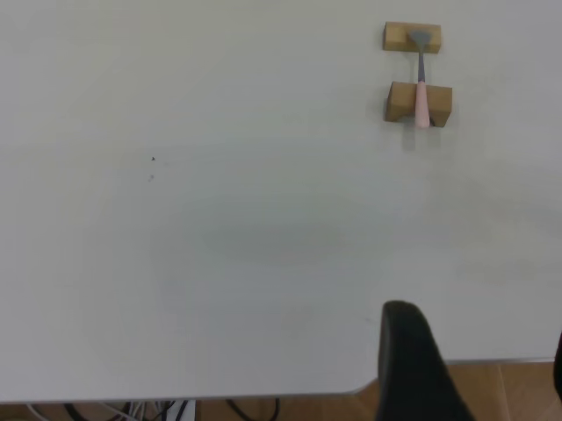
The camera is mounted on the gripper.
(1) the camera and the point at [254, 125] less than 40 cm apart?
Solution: no
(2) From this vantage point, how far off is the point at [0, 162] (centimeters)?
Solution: 52.5 cm
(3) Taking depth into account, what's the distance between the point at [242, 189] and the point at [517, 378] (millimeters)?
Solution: 1237 mm
